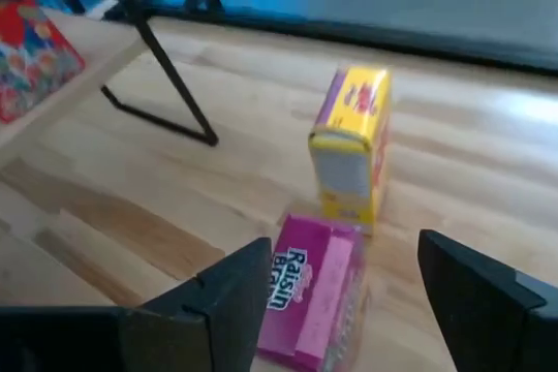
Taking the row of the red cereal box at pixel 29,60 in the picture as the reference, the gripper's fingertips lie below it.
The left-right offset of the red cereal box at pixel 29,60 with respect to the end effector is 8.4 in left.
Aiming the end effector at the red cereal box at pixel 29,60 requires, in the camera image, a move up.
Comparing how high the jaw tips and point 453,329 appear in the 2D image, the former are higher.
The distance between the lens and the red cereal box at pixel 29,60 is 9.2 in.
